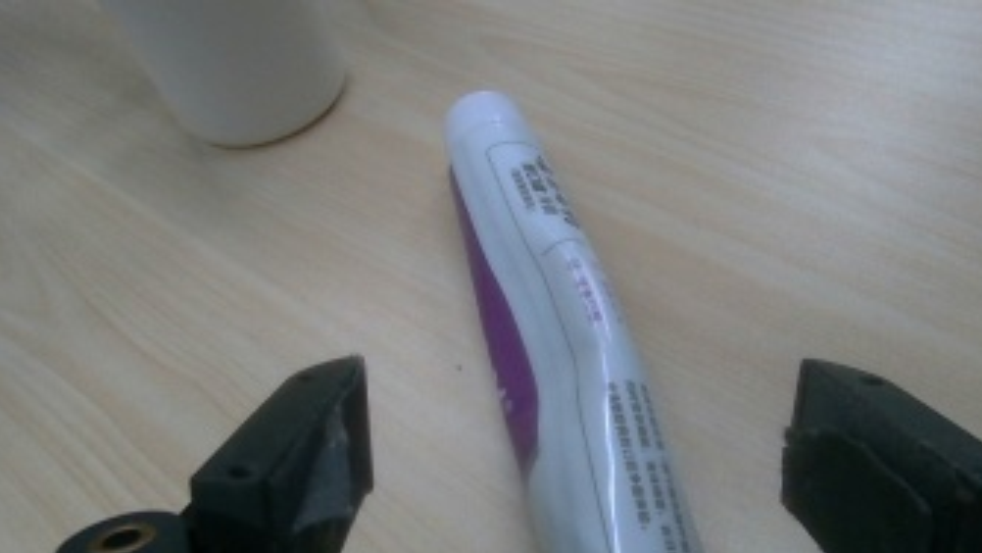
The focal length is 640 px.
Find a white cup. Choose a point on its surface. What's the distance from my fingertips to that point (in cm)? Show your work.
Where the fingertips would meet: pixel (569, 390), depth ≈ 11.2 cm
White cup: pixel (242, 60), depth ≈ 22.0 cm
Forward = object depth - fingertip depth = 22.0 - 11.2 = 10.8 cm
Right of the fingertips ≈ -10.4 cm
Down from the fingertips ≈ -10.8 cm
Total distance = √(forward² + right² + down²) = √(10.8² + (-10.4)² + (-10.8)²) = 18.5 cm
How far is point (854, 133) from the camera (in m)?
0.211
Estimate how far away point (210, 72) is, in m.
0.220
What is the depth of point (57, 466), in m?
0.176
